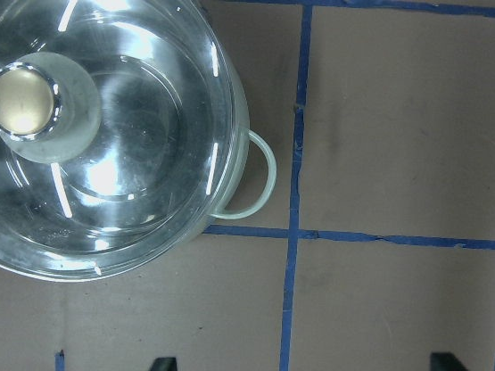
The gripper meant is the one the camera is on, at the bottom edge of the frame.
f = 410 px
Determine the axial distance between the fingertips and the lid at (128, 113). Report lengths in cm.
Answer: approx. 22.4 centimetres
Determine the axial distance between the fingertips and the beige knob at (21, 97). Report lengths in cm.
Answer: approx. 8.7 centimetres
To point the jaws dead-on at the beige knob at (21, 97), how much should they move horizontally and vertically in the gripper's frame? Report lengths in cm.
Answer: 15.3 centimetres left and 11.5 centimetres up
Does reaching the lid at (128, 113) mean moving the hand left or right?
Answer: left
